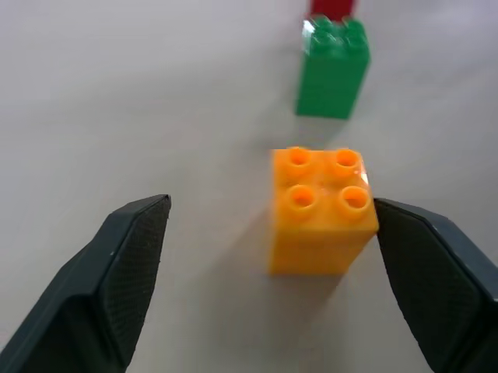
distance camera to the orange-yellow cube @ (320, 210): 9.8 cm.
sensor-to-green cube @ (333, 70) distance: 16.0 cm.
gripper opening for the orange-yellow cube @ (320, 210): 3.1 cm.
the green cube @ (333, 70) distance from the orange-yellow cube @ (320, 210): 9.5 cm.
